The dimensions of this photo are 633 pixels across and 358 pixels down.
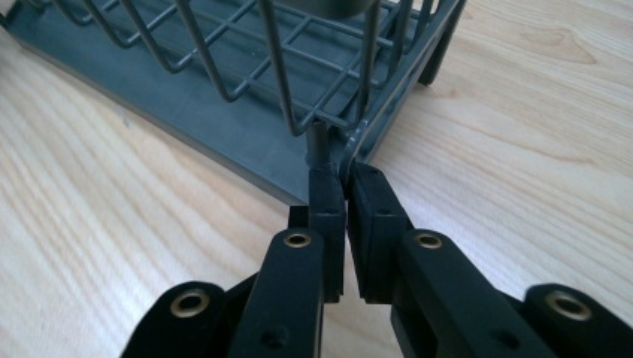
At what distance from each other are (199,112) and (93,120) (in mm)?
69

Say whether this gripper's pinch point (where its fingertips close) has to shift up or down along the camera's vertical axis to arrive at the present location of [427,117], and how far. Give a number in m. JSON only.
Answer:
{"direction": "up", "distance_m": 0.036}

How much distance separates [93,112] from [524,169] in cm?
21.4

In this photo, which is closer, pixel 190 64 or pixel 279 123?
pixel 279 123

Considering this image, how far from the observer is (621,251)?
123 millimetres

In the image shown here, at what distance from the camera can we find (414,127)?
0.154m

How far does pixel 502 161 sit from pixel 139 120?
0.580 ft

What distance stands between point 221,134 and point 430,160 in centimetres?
9.2

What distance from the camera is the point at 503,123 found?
153mm

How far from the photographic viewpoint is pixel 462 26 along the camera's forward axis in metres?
0.186

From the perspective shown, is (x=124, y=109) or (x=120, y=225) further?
(x=124, y=109)

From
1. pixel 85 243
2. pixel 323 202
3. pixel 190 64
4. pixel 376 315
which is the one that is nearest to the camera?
pixel 323 202

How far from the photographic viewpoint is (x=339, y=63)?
139 mm

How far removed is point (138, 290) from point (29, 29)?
0.178 metres

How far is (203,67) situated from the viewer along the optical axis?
15.8cm

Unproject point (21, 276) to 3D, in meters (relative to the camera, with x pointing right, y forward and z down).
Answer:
(-0.121, 0.132, 0.040)

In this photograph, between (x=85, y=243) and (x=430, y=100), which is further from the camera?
(x=430, y=100)

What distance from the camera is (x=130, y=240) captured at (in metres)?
0.136

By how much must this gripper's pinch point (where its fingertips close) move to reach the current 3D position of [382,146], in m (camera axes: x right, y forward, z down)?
(0.022, 0.037, -0.021)

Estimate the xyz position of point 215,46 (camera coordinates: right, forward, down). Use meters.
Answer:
(-0.050, 0.160, -0.065)

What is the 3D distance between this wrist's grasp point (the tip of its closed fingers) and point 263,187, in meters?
0.039

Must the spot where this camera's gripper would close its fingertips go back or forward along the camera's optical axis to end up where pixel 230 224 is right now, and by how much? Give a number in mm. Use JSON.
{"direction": "forward", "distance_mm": 25}

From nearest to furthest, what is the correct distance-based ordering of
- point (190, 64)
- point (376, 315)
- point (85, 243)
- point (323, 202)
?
point (323, 202)
point (376, 315)
point (85, 243)
point (190, 64)

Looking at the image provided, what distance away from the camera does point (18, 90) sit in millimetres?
183

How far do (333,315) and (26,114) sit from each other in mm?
192

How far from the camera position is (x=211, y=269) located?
0.422ft

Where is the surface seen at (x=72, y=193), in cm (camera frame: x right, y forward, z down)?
(-11.3, 14.9, 0.7)
